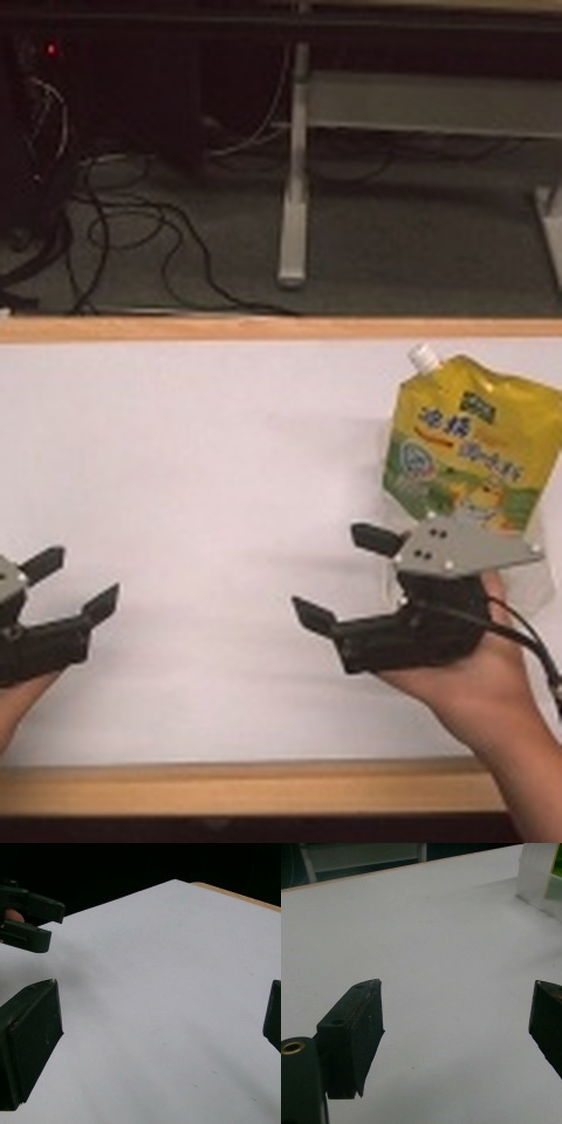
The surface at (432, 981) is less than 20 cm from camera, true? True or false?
False
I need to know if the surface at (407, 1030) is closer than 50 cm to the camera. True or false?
True
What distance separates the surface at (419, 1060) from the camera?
~18.6 cm
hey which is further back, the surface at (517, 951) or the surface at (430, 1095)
The surface at (517, 951)
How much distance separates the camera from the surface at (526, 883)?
~35.6 cm
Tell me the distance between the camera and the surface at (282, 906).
~35.2 cm
